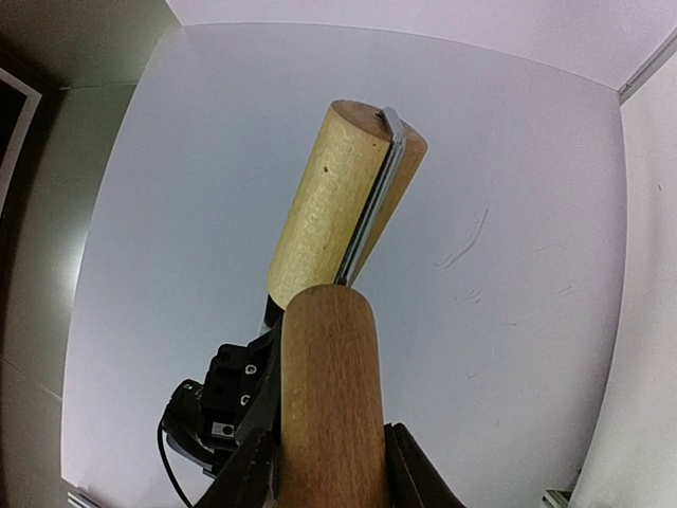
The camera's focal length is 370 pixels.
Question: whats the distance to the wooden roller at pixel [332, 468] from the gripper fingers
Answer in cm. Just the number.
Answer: 2.4

